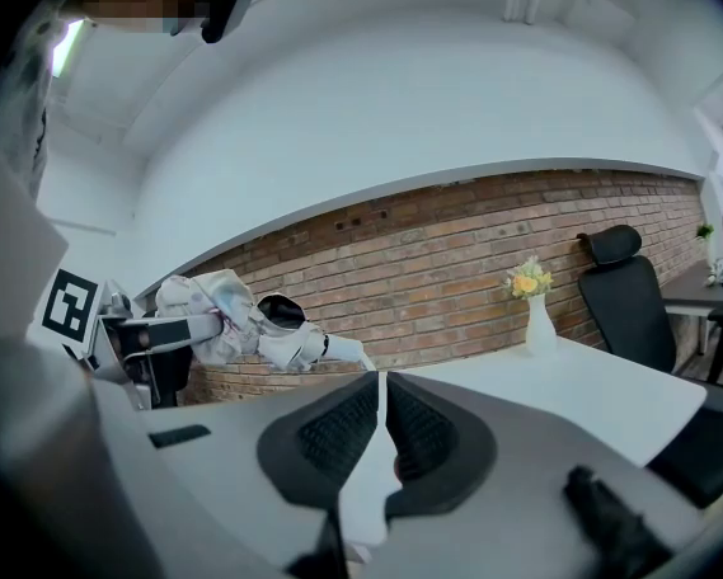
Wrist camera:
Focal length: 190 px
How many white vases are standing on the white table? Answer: There is one white vase on the table.
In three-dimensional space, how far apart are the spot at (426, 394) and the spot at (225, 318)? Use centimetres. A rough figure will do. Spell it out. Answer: twenty-two centimetres
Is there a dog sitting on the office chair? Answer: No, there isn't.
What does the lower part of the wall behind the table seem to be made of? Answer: It seems to be made of reddish-brown bricks.
